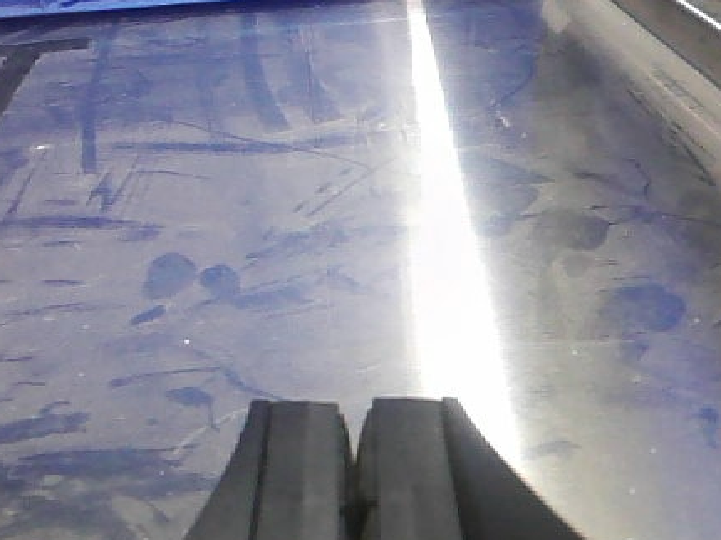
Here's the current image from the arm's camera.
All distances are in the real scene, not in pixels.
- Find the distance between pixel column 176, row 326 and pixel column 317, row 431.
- 5.8 in
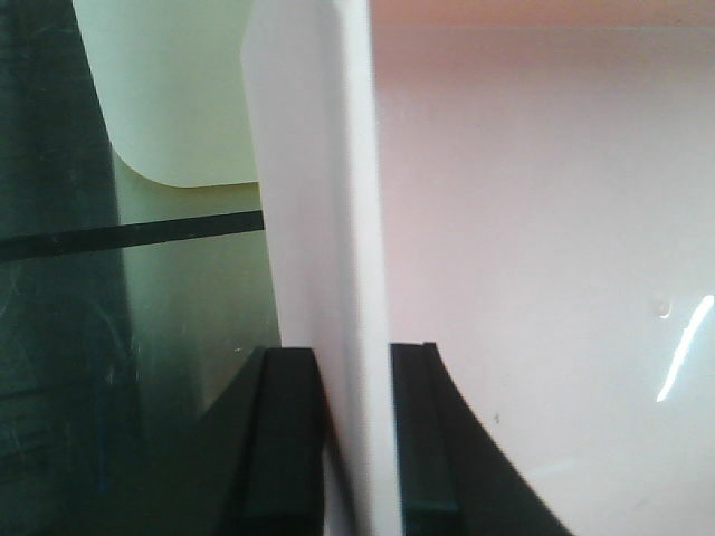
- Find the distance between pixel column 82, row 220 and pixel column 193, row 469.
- 12.5 in
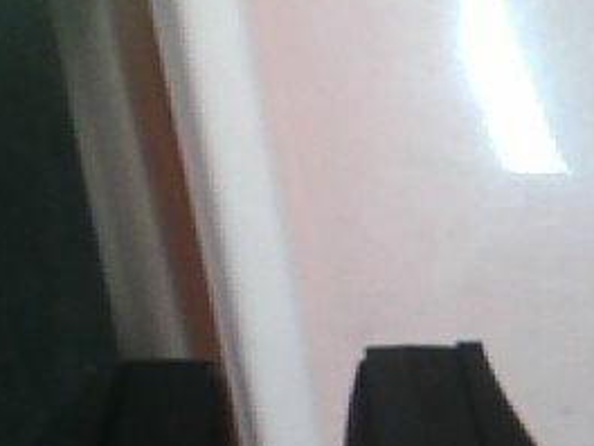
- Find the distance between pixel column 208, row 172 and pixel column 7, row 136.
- 4.4 in
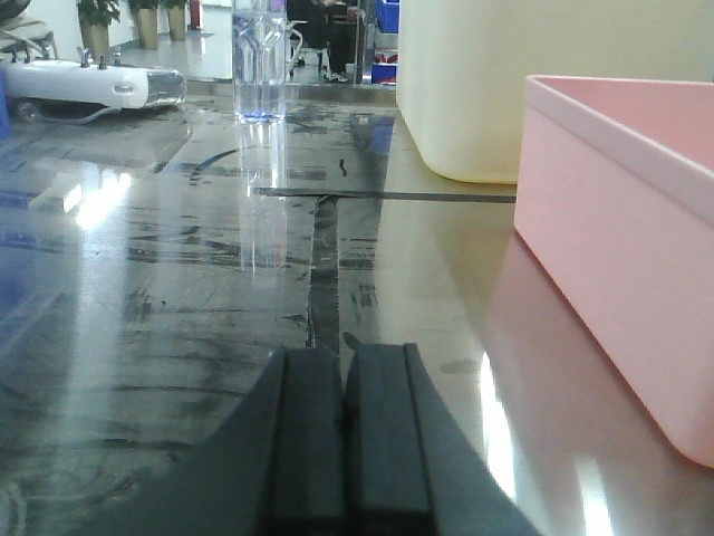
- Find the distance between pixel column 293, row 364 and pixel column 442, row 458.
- 1.3 in
